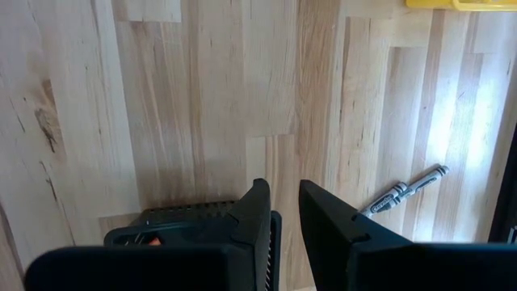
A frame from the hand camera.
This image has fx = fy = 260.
up-down alignment to the grey crayon @ (381, 204), tool frame = 97 millimeters down
the grey crayon @ (381, 204) horizontal offset from tool tip = 112 millimeters to the right
estimated depth of the grey crayon @ (381, 204) = 271 millimeters
